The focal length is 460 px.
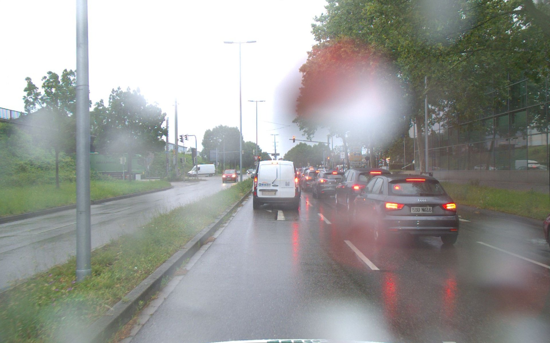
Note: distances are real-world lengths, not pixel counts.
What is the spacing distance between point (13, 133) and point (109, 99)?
8.63 meters

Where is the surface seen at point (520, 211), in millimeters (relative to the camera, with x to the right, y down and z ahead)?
(7731, 1323, 14833)

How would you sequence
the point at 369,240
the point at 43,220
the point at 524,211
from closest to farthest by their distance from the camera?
the point at 369,240
the point at 524,211
the point at 43,220

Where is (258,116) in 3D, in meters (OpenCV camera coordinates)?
(-0.77, -1.83, 16.95)

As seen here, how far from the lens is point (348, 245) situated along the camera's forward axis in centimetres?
933

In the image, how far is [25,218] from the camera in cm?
1738

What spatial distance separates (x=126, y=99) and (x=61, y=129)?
14362mm

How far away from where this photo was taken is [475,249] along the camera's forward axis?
8.98m

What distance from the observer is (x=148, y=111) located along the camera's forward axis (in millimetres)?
43411

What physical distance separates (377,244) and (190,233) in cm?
380

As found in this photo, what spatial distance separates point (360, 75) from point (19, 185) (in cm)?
2220

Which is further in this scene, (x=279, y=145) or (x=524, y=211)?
(x=279, y=145)

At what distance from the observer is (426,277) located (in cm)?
909

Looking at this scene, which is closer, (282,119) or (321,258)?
(321,258)

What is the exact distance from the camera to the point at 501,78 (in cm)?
2565

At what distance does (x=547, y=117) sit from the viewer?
1649 inches

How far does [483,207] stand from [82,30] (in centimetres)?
1547

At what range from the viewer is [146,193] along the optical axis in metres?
34.1

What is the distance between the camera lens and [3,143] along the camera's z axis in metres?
35.1

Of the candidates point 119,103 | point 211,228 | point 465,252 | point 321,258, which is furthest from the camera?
point 119,103

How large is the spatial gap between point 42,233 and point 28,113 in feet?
61.8

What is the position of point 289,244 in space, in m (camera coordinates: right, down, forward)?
(0.35, 2.63, 16.88)

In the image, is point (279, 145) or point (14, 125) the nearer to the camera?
point (279, 145)
